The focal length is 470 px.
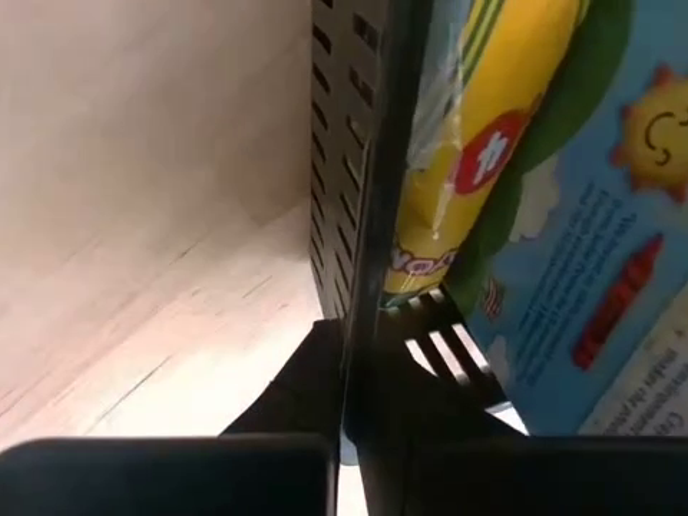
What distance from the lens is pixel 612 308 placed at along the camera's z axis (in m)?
0.091

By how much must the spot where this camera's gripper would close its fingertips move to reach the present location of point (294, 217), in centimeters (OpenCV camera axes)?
(-1.4, -2.9, 0.9)

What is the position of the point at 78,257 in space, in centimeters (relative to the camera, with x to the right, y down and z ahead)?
(-5.4, 0.0, 8.9)

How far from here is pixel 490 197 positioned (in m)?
0.114

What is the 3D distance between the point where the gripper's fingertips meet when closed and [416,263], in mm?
24

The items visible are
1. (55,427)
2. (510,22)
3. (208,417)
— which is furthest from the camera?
(208,417)

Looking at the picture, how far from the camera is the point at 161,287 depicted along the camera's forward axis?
10.4 centimetres

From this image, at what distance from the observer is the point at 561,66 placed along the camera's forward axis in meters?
0.095

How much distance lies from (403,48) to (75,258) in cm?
7.3

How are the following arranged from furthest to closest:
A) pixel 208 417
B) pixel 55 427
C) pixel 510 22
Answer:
pixel 208 417 → pixel 55 427 → pixel 510 22

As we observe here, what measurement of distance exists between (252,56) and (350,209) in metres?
0.039

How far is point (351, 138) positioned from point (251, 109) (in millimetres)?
30

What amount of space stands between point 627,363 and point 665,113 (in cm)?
4.4

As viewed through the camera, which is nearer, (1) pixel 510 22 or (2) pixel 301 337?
(1) pixel 510 22

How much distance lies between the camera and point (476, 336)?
12.3 cm

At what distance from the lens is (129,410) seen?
0.114 meters

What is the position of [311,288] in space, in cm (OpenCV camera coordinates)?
(-1.0, 0.9, 13.4)

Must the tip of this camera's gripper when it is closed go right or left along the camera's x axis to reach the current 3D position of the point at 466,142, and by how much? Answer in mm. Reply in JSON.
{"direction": "right", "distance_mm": 23}

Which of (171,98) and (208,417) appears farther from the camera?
(208,417)

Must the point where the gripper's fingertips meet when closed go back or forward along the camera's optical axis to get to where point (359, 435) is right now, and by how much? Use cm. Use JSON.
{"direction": "back", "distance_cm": 1.9}

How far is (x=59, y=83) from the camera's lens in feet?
0.244

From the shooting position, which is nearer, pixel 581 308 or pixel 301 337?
pixel 581 308

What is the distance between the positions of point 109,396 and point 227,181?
60mm

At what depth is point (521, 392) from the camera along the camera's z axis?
112 millimetres

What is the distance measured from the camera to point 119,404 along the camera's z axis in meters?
0.111

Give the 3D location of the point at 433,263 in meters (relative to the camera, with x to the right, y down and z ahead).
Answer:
(0.022, 0.001, 0.119)

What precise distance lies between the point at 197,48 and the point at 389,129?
0.043 m
